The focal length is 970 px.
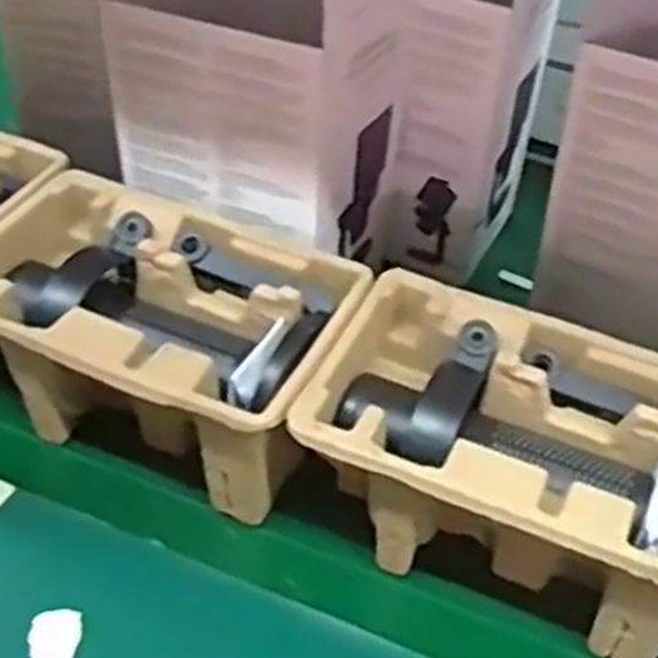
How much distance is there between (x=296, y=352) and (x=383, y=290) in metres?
0.076

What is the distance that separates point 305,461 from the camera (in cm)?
60.4

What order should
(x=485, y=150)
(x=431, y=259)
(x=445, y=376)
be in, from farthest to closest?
1. (x=431, y=259)
2. (x=485, y=150)
3. (x=445, y=376)

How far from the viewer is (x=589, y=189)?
0.624m

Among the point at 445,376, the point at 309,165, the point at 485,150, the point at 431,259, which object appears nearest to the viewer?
the point at 445,376

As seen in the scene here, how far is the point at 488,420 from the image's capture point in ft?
1.787

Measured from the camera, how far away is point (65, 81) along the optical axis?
73.6 cm

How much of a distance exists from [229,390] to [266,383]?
2.6 centimetres

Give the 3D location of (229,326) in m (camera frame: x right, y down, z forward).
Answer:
(-0.062, -0.002, 0.601)

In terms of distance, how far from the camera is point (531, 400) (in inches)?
21.38

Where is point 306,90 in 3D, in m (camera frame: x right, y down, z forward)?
(-0.013, -0.136, 0.548)

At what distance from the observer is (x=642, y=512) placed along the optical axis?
0.495 meters

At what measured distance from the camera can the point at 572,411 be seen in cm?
55.7

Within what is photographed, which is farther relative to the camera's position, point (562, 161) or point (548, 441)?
point (562, 161)

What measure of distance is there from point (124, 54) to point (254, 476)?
0.267 metres

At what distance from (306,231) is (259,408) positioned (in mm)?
143

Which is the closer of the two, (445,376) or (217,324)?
(445,376)

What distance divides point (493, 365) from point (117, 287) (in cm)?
25.6

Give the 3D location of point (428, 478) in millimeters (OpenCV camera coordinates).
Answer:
(50, 74, 481)

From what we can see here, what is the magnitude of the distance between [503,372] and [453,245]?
8.00 inches

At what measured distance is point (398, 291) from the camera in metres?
0.581

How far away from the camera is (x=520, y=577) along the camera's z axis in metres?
0.556
